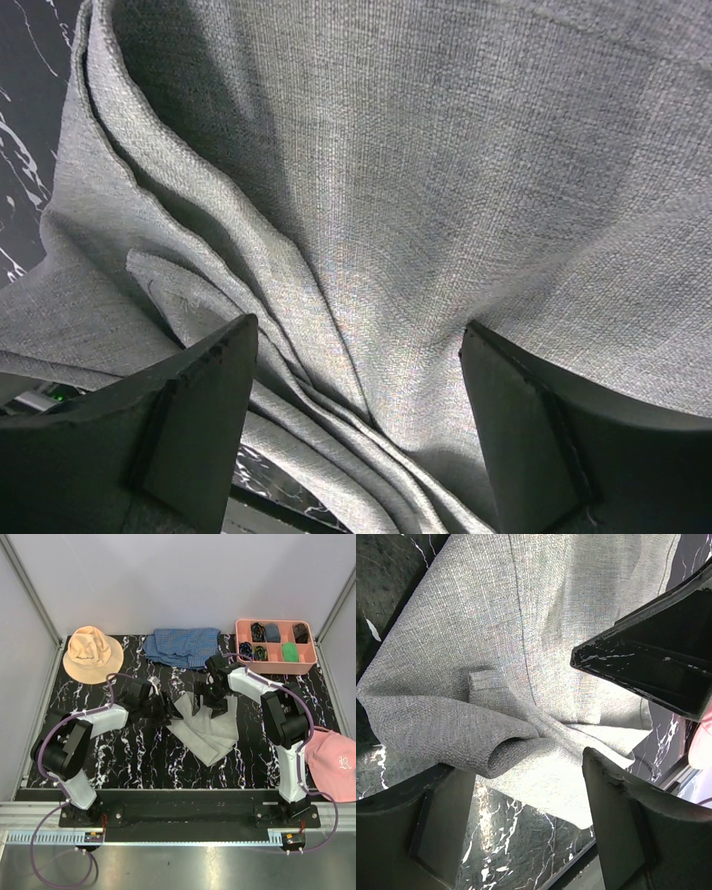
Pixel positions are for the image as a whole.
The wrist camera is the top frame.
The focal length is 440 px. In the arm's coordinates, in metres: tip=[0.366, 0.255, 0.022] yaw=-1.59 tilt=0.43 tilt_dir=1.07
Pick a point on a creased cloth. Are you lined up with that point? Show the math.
Creased cloth: pixel (356, 423)
Spot straight below the gripper: (369, 304)
Offset right in the picture ≈ -0.003 m
Offset up in the picture ≈ -0.071 m
Picture right, in the arm's axes = (cos(yaw), sin(yaw)) = (cos(-1.59), sin(-1.59)) = (-0.019, -1.000)
Picture up, in the arm's axes = (-sin(yaw), cos(yaw)) = (1.000, -0.019)
Move = offset right × picture right + offset up × picture up = -0.003 × (-0.019, -1.000) + (-0.071) × (1.000, -0.019) = (-0.071, 0.004) m
Target = tip + move = (0.366, 0.255) + (-0.071, 0.004) = (0.295, 0.259) m
Length of the move = √((-0.071)² + 0.004²) = 0.071 m
Lined up (within 0.02 m)? 0.071 ≥ 0.02, so no
